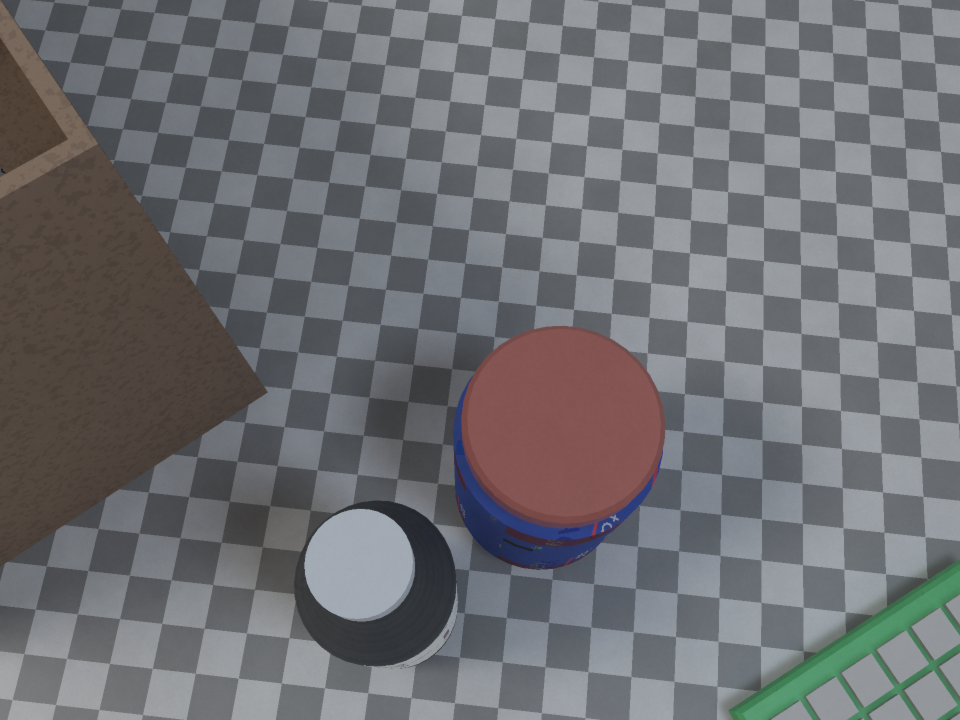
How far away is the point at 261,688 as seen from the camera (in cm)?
40.2

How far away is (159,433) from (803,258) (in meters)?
0.327

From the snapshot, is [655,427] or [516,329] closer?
[655,427]

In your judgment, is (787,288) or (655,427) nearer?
(655,427)

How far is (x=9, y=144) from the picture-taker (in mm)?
484

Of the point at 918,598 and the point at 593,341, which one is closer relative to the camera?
the point at 593,341

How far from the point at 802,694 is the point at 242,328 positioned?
1.007 feet

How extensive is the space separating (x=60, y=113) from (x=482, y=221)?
26.2cm

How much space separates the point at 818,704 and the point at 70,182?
348 millimetres

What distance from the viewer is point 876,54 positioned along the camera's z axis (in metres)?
0.516

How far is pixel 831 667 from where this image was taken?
395mm

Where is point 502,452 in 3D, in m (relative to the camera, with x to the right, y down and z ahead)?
(0.008, 0.032, 0.313)

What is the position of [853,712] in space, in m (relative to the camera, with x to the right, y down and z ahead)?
(0.157, 0.148, 0.387)

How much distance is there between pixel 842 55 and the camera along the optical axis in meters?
0.515

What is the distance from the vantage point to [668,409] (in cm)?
44.6

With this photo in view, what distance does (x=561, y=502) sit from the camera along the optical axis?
30.8 cm

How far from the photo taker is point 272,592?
41.5cm
